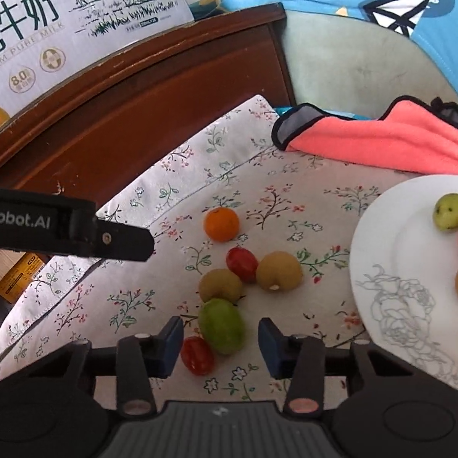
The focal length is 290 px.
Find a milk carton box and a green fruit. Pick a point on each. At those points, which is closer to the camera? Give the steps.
Milk carton box: pixel (75, 35), depth ~ 21.9 cm
Green fruit: pixel (220, 321), depth ~ 16.5 cm
Depths: 16.5 < 21.9
Closer: green fruit
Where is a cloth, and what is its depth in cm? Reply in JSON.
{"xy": [413, 140], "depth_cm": 21.2}
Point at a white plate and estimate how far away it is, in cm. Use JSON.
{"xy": [404, 264], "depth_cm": 16.2}
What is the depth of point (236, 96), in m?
0.350
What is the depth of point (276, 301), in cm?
18.6
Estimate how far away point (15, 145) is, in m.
0.211
